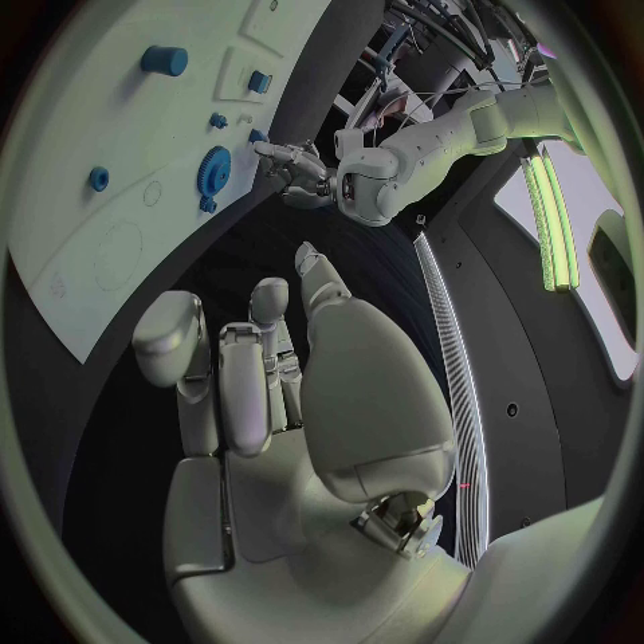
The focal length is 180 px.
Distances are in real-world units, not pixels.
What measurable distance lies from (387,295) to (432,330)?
66.2cm

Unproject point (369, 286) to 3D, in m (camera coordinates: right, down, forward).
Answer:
(0.379, -0.204, 1.253)

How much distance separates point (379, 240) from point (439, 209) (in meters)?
1.676

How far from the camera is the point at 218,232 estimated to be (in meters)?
0.326

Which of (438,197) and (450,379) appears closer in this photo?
(450,379)

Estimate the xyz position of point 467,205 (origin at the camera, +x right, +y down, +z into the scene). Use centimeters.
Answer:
(209.8, -129.4, 179.0)

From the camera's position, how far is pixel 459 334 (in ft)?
4.491

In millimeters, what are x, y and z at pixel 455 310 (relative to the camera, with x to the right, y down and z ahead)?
(1420, -93, 1528)

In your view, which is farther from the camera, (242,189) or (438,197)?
(438,197)

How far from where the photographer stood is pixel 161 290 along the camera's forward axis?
0.726 feet

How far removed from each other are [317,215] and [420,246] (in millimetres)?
2055

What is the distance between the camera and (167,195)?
14.2 cm

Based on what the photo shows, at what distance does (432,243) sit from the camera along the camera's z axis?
2.302 m

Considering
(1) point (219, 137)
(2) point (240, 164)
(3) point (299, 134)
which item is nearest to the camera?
(1) point (219, 137)

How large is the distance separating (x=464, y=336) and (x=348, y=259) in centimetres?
121.7

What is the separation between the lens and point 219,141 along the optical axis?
173 mm

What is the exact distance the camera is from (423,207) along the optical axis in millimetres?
2415

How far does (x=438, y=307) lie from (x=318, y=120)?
1912 mm

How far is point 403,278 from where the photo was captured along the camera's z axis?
1680 mm

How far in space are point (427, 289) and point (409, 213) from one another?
1184 mm

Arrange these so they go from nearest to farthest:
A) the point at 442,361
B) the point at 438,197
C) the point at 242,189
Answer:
1. the point at 242,189
2. the point at 442,361
3. the point at 438,197

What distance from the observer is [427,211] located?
95.76 inches

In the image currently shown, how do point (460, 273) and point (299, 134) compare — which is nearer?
point (299, 134)
